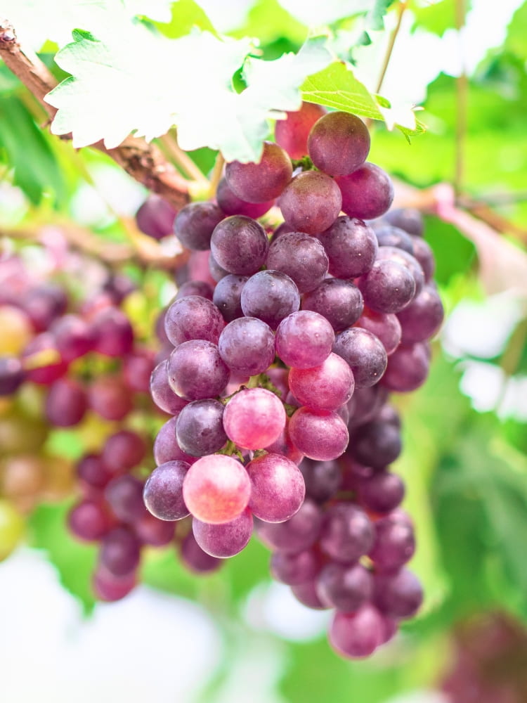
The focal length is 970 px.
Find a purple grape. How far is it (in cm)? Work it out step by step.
Pixel: (275, 488)
Edges: (270, 453), (280, 521)
Size in pixels = sqrt((280 - 270)^2 + (521 - 453)^2) = 69 px
Actual size ≈ 2.2 cm
Distance from the camera = focal length * actual size / size in pixels = 970 * 2.2 / 69 = 30.9 cm
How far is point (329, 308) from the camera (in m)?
0.327
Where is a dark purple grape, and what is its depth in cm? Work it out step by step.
Pixel: (292, 529)
Edges: (261, 541), (321, 518)
Size in pixels = sqrt((321 - 261)^2 + (541 - 518)^2) = 64 px
Actual size ≈ 2.5 cm
Distance from the camera = focal length * actual size / size in pixels = 970 * 2.5 / 64 = 37.9 cm
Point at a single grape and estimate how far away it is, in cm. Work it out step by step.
Pixel: (216, 488)
Edges: (207, 522), (225, 455)
Size in pixels = sqrt((225 - 207)^2 + (522 - 455)^2) = 69 px
Actual size ≈ 2.1 cm
Distance from the camera = focal length * actual size / size in pixels = 970 * 2.1 / 69 = 29.5 cm
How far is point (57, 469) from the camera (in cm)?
50.8
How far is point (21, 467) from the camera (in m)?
0.487
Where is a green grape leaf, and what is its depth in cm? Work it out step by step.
Pixel: (356, 98)
Edges: (308, 76), (424, 129)
Size in pixels = sqrt((424 - 308)^2 + (129 - 76)^2) = 128 px
Actual size ≈ 4.2 cm
Distance from the camera = focal length * actual size / size in pixels = 970 * 4.2 / 128 = 31.8 cm
